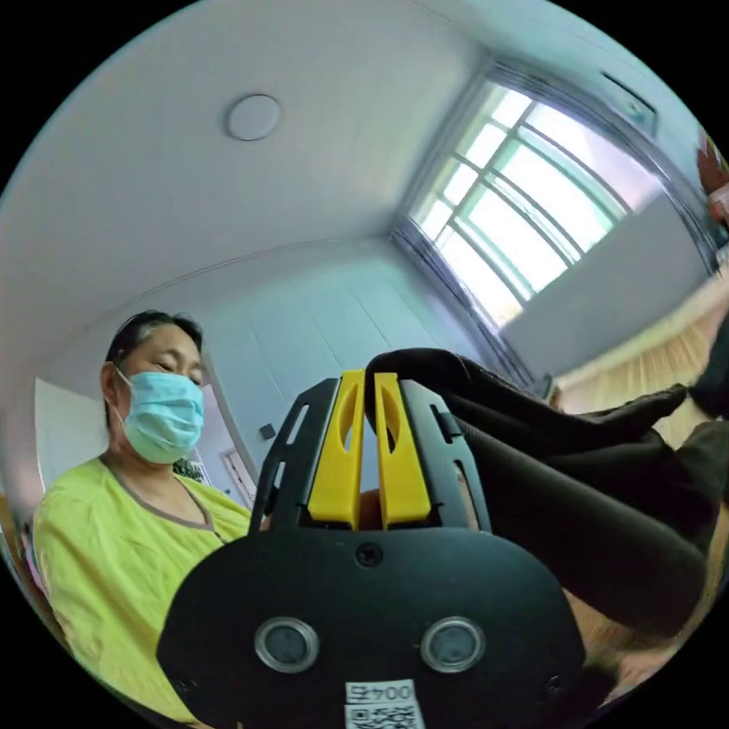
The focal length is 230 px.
Q1. Out of the surface at [329, 308] and the surface at [397, 280], which is closer in?
A1. The surface at [329, 308]

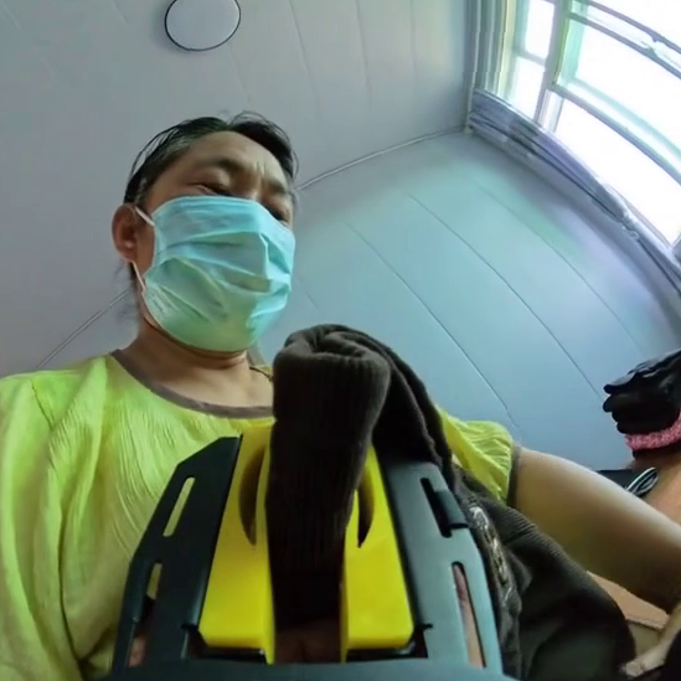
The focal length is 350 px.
Q2. Out of the surface at [490, 235] and the surface at [515, 378], which is closer in?
A2. The surface at [515, 378]

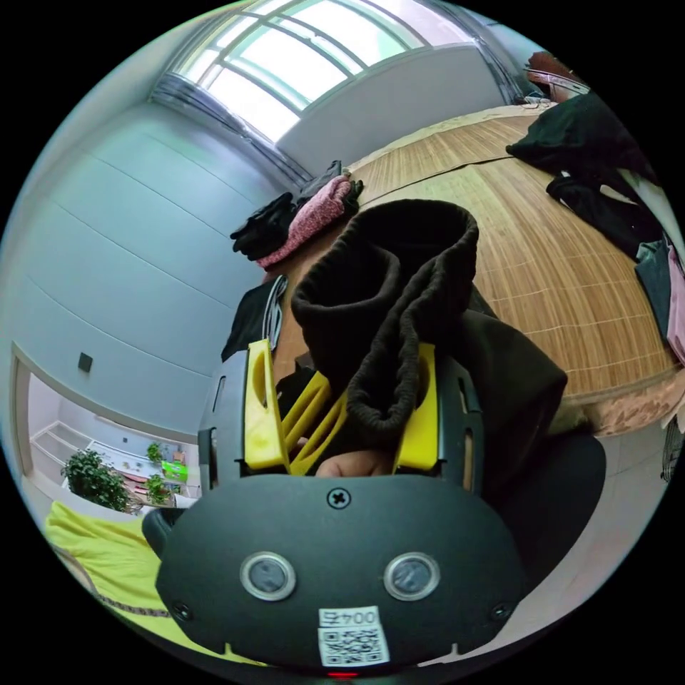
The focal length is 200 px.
Q3. Out of the surface at [325, 196] and the surface at [260, 246], which is closer in?
A3. The surface at [325, 196]

